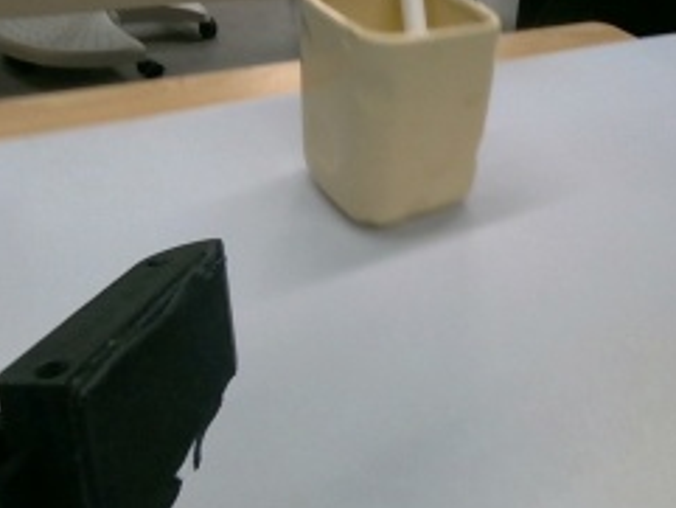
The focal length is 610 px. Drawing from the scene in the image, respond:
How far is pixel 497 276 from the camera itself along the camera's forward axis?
307 mm

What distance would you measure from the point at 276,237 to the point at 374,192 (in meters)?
0.06

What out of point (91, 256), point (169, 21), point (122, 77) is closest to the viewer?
point (91, 256)

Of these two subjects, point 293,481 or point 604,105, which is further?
point 604,105

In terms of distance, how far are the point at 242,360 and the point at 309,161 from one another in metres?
0.13

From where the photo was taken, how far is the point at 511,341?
0.27m

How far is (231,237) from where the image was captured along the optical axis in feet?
1.08

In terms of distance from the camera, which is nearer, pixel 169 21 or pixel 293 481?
pixel 293 481

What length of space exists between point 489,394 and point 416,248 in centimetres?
9.7

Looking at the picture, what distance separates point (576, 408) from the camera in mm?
246

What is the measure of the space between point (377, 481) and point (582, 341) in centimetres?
11.8

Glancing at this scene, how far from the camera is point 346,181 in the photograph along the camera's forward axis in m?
0.32

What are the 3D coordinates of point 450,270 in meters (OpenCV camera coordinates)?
(0.058, 0.009, 0.309)

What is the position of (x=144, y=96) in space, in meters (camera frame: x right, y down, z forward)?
(-0.143, -0.119, 0.481)

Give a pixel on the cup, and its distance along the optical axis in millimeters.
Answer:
(399, 102), 277 millimeters

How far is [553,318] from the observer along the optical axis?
0.932ft

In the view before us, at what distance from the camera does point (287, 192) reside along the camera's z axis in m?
0.36

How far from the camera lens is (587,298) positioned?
0.29m
